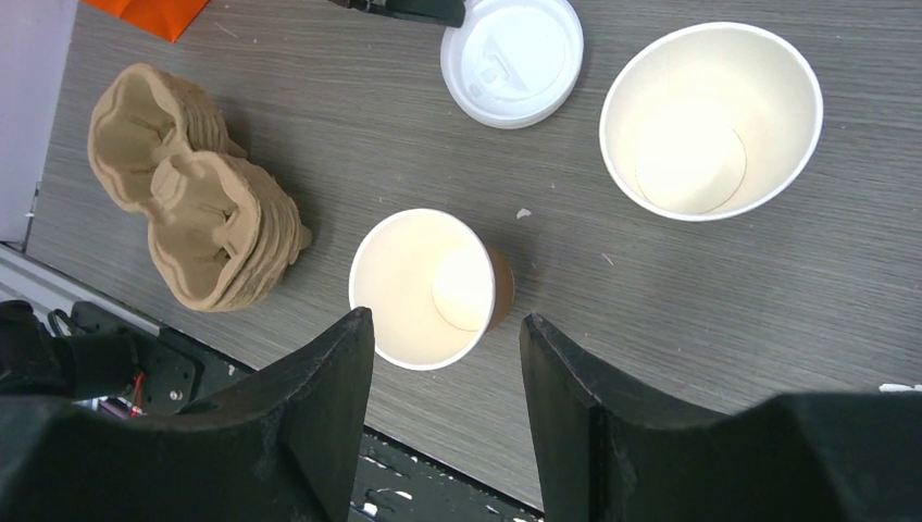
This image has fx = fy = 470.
Tool tip moves 10 cm along its heading. Still short of the paper cup seen at column 431, row 280 afterwards? (Y/N)
Y
What is the distance that the fingertips are from the lid seen at column 513, row 49?
approx 23.6 cm
How far sideways must you move the gripper to be aligned with the paper cup seen at column 431, row 280?
1.4 cm left.
